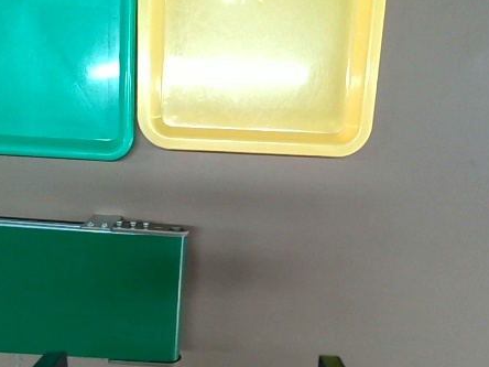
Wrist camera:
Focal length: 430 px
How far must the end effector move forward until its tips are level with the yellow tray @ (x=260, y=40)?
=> 34.8 centimetres or so.
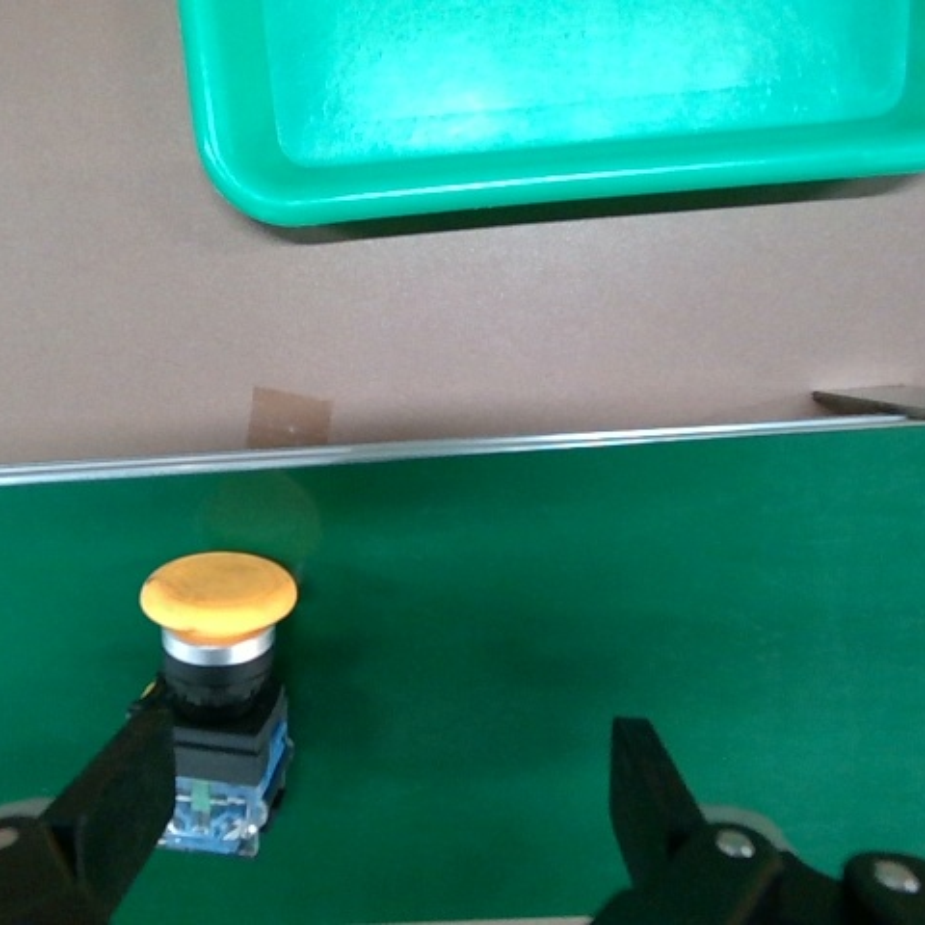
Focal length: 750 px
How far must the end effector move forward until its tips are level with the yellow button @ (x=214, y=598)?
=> 2.6 centimetres or so.
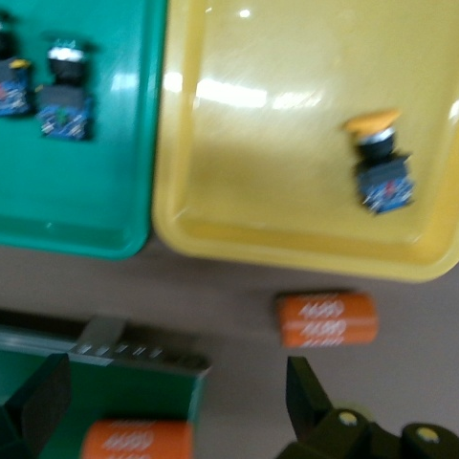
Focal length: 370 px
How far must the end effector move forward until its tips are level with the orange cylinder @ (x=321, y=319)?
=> 15.4 centimetres or so.
